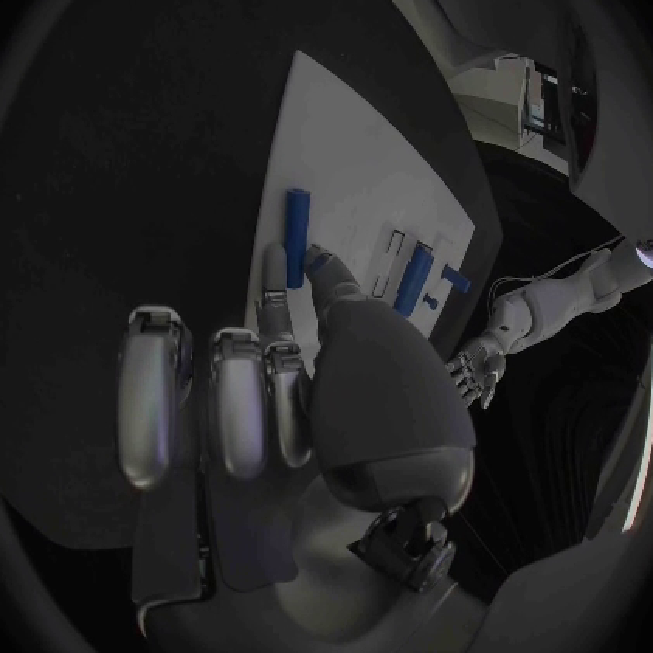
Input: How much farther from the viewer is the spot at (399, 196) than the bar seen at (297, 234)?
a) 3 centimeters
b) 12 centimeters
c) 6 centimeters
d) 1 centimeter
Output: c
Input: does the spot at (300, 115) sit further than 17 centimeters away from the lens
a) No
b) Yes
Output: a
Input: depth from camera for the spot at (391, 143)
a) 15 centimeters
b) 24 centimeters
c) 41 centimeters
Output: a
Input: What's the distance from my viewpoint to the spot at (466, 227)?
a) 30 centimeters
b) 53 centimeters
Output: a
Input: Compute the depth of the spot at (242, 149) in camera coordinates.
a) 35 centimeters
b) 18 centimeters
c) 9 centimeters
Output: c
Input: Camera distance of the spot at (205, 306)?
a) 12 centimeters
b) 26 centimeters
c) 17 centimeters
Output: a
